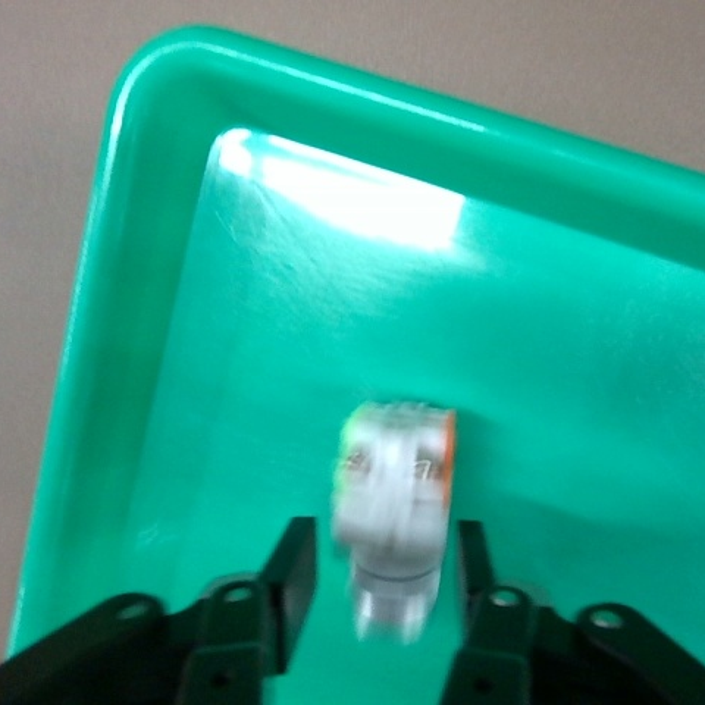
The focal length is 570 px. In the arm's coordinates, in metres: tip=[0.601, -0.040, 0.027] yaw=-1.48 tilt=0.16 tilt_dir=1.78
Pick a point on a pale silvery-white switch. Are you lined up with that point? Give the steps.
Pale silvery-white switch: pixel (394, 516)
Where the gripper would land: (384, 574)
Error right in the picture ≈ 0.004 m
Error up in the picture ≈ 0.021 m
Picture right, in the arm's axes = (cos(yaw), sin(yaw)) = (cos(-1.48), sin(-1.48)) = (0.091, -0.996)
Picture up, in the arm's axes = (-sin(yaw), cos(yaw)) = (0.996, 0.091)
Move = error right · picture right + error up · picture up = 0.004 · (0.091, -0.996) + 0.021 · (0.996, 0.091) = (0.021, -0.002) m
Target = tip + move = (0.601, -0.040) + (0.021, -0.002) = (0.622, -0.042) m
Distance to move = √(0.021² + (-0.002)²) = 0.021 m
Lined up (within 0.02 m)? 0.021 ≥ 0.02, so no
